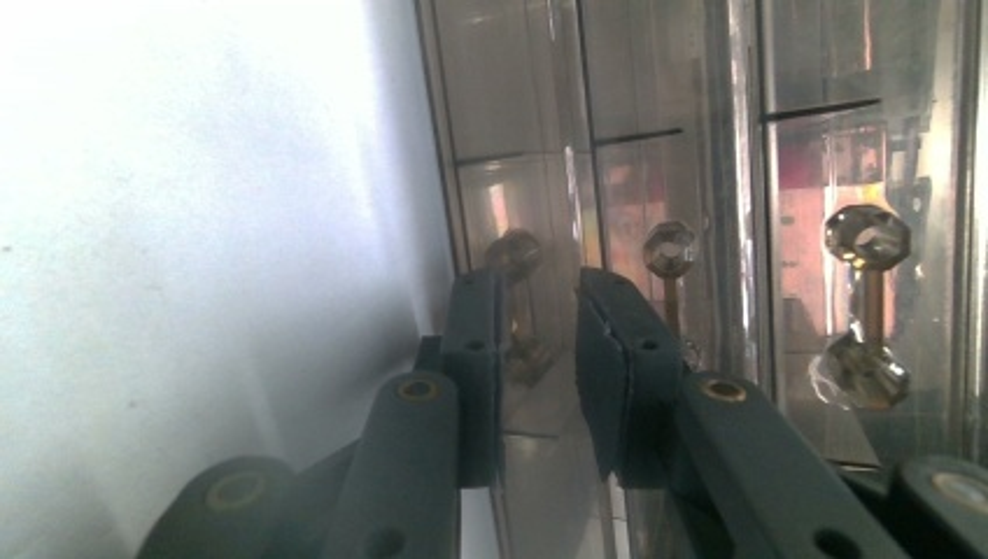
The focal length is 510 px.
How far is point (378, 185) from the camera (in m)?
0.101
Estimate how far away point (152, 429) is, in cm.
6.2
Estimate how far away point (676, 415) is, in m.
0.065
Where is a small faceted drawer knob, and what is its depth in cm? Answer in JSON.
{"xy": [669, 255], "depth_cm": 10.3}
